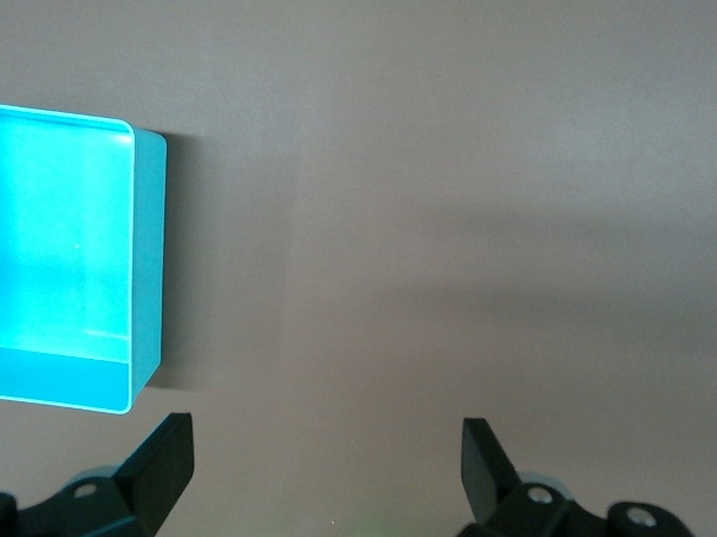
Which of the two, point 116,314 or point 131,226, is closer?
point 131,226

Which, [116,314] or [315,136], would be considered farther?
[116,314]

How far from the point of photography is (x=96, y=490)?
106 mm

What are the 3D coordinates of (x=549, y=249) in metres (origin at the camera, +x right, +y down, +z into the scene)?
(0.236, -0.023, 0.565)

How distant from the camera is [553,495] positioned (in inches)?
4.10

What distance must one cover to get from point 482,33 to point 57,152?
0.519 m

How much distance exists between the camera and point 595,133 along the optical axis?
1.754ft

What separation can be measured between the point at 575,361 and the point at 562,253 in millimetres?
148

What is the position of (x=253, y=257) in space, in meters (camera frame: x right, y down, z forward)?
(-0.131, -0.013, 0.572)

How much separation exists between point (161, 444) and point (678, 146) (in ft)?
2.053

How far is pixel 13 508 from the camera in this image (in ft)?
0.345

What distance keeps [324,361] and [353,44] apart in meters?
0.388

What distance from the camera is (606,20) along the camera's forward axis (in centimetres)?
50.8

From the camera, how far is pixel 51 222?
56.5cm

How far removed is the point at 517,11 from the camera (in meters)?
0.507

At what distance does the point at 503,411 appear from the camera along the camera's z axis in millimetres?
614

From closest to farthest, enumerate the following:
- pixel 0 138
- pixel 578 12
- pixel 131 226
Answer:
pixel 131 226
pixel 578 12
pixel 0 138

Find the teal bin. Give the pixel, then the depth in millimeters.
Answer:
[148, 266], 523 millimeters
